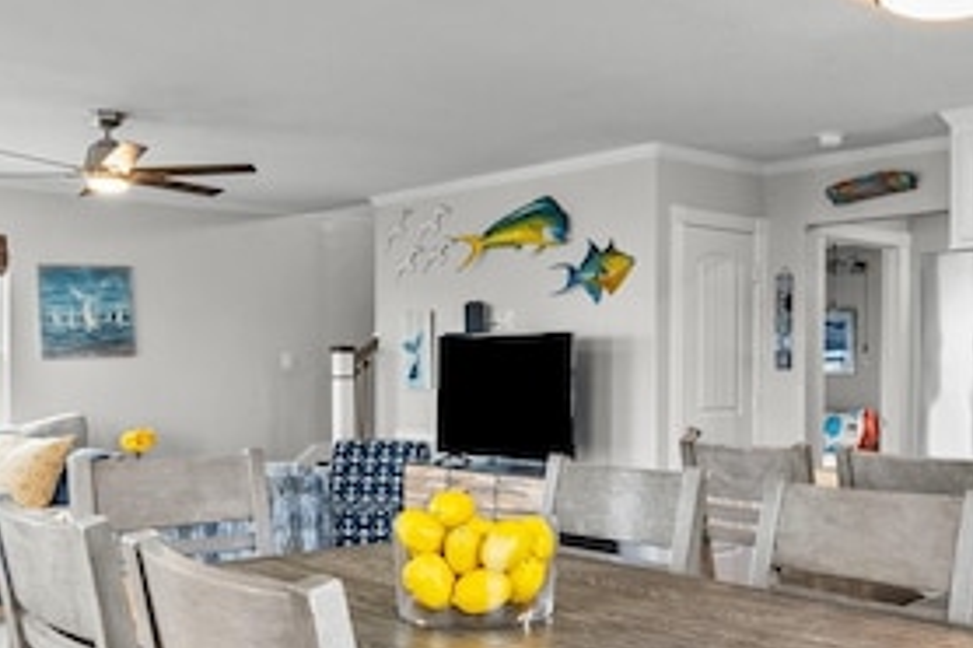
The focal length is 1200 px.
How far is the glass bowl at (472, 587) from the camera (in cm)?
170.5
